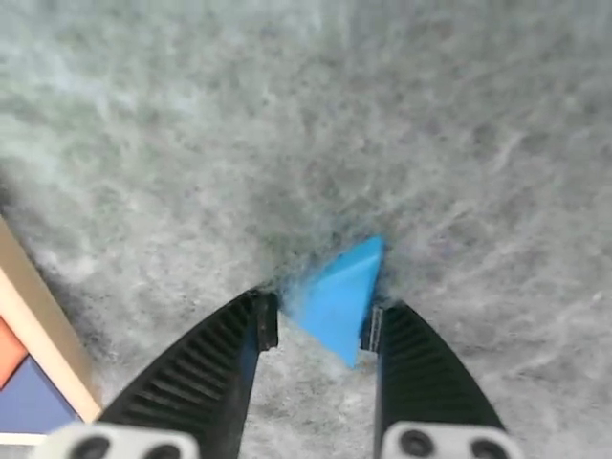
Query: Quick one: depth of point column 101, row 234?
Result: 11.0 cm
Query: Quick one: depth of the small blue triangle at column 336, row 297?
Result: 11.2 cm
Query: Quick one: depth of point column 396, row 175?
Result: 9.4 cm
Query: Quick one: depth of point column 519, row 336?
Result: 12.3 cm
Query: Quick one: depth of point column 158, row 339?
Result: 13.7 cm
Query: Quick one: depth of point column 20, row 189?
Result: 10.3 cm
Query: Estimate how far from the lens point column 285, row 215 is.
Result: 10.3 cm
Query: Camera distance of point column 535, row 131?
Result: 8.6 cm
